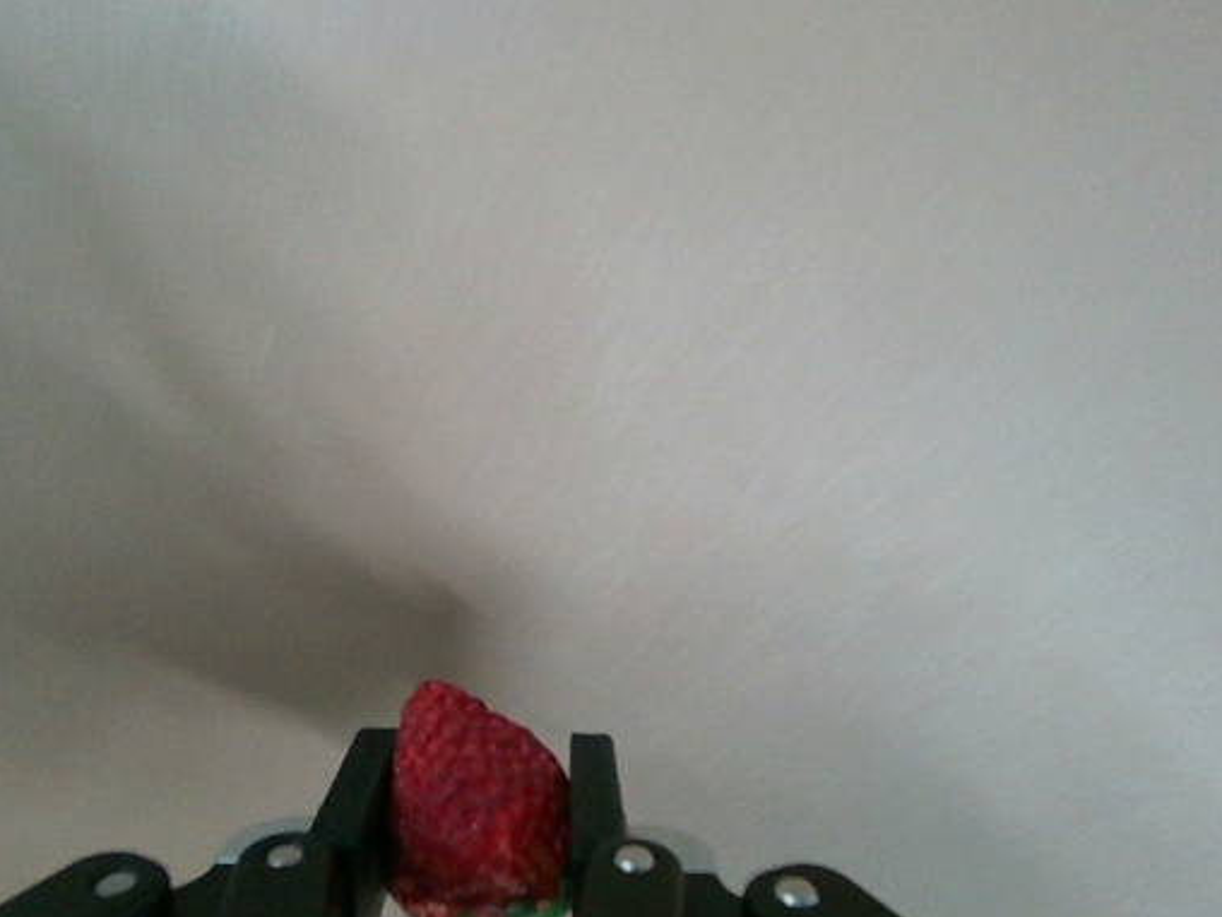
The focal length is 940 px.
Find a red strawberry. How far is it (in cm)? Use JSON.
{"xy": [479, 826], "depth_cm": 12.9}
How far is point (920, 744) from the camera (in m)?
0.199
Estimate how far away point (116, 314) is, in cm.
16.5
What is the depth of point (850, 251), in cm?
17.6
